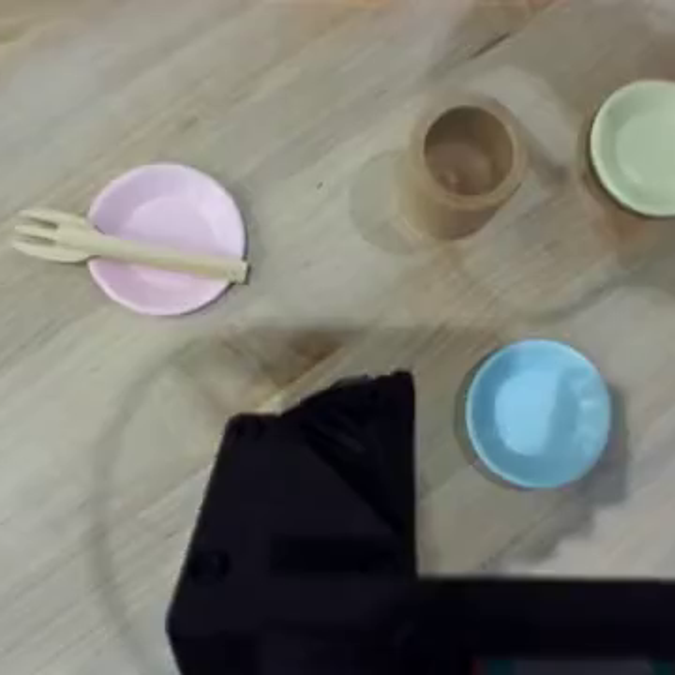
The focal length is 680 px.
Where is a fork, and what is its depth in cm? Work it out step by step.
Pixel: (122, 246)
Opposite edges: (15, 229), (248, 268)
Apparent size = sqrt((248 - 15)**2 + (268 - 229)**2) = 236 px
Actual size ~ 11.2 cm
Distance = focal length * actual size / apparent size = 680 * 11.2 / 236 = 32.3 cm
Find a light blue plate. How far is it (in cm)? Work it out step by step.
Pixel: (537, 413)
Opposite edges: (464, 413), (614, 413)
Apparent size = 614 - 464 = 150 px
Actual size ~ 8.2 cm
Distance = focal length * actual size / apparent size = 680 * 8.2 / 150 = 37.2 cm
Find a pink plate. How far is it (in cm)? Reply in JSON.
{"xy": [167, 233], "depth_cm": 35.5}
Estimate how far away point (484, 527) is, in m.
0.36
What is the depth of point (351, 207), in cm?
37.2
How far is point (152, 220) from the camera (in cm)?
35.4
